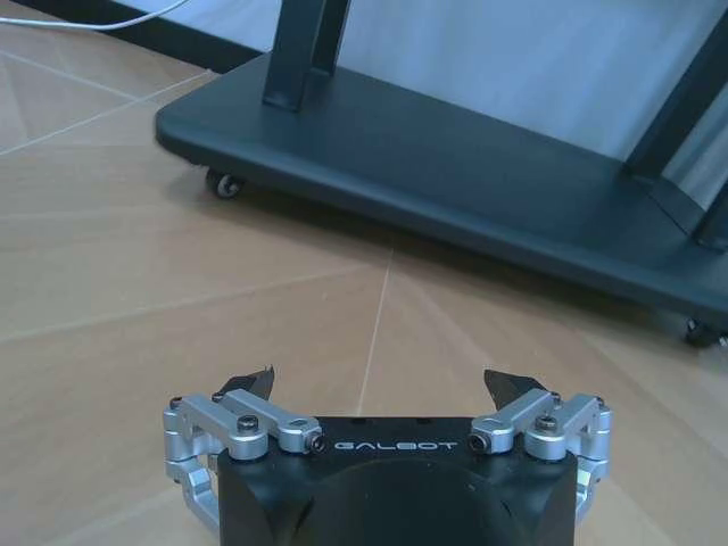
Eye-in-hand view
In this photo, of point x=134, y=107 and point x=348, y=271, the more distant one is point x=134, y=107.
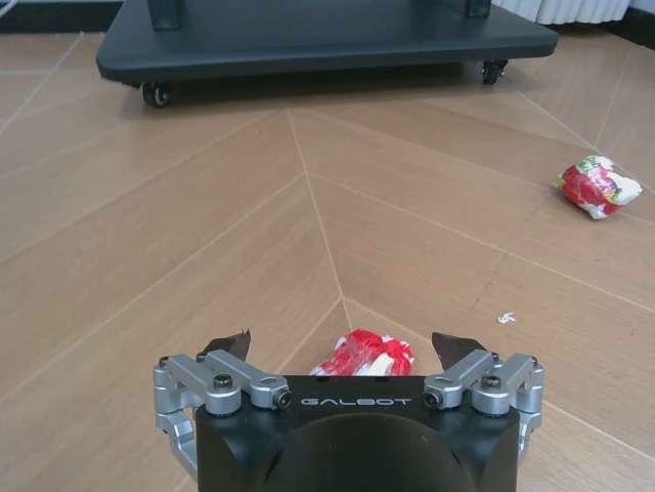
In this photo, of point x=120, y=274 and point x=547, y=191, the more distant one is point x=547, y=191.
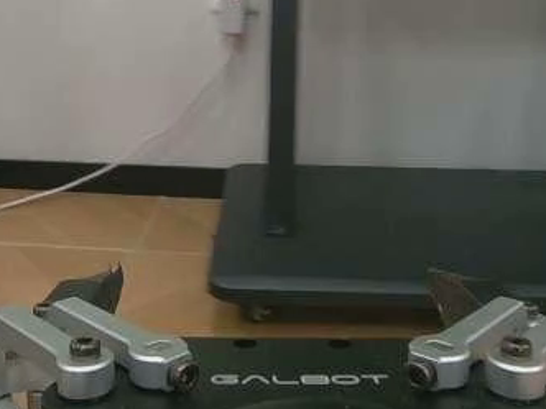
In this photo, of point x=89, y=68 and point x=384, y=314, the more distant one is point x=89, y=68.
